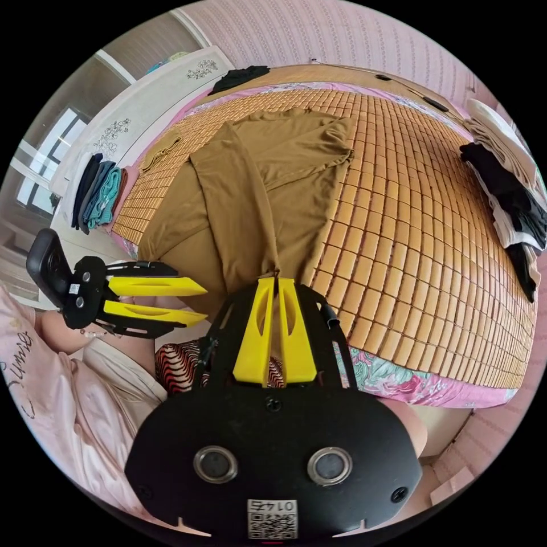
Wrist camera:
Compute the depth of the spot at <135, 229> in camera coordinates. I need it in inches. A rough figure will do.
14
Compute the depth of the spot at <376, 327> in camera coordinates. I need it in inches. A rough figure will do.
6
Compute the depth of the spot at <265, 260> in camera coordinates. I need it in inches. A rough figure will do.
8
Compute the depth of the spot at <312, 179> in camera coordinates. I need it in inches. A rough figure will do.
9
